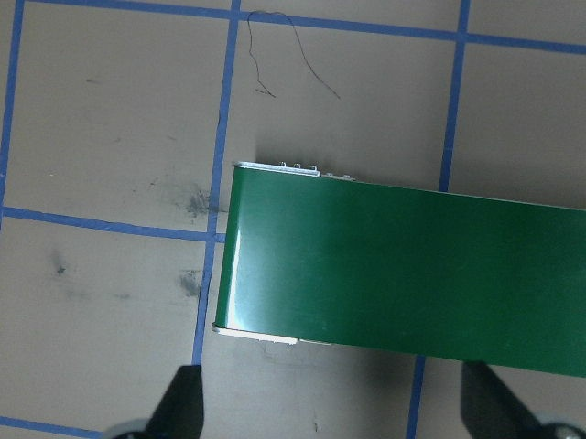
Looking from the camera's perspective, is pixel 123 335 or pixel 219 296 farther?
pixel 123 335

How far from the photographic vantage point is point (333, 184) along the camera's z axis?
0.385 m

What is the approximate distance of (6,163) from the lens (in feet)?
1.543

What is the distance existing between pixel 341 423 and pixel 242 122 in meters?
0.346

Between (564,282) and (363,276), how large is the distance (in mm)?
181

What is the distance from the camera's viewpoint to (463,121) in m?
0.449

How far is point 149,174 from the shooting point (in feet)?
1.522

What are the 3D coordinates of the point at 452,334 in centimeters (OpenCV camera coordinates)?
(14.0, 10.6, 38.3)

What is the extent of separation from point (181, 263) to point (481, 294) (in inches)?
12.01

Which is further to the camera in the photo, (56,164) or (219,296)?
(56,164)

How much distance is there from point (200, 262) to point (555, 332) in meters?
0.353

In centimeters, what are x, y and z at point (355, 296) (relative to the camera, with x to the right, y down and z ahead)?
(5.2, 7.3, 38.6)

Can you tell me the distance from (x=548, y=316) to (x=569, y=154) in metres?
0.180

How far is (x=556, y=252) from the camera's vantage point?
379 mm

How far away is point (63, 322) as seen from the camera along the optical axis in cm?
47.2

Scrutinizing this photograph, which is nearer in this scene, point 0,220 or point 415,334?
point 415,334

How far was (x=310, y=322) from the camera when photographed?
15.27 inches

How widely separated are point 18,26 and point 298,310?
1.437ft

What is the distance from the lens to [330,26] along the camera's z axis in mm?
453

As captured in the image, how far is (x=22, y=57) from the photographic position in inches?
18.38

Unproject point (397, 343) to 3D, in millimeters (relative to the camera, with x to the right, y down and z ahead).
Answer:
(90, 115, 385)
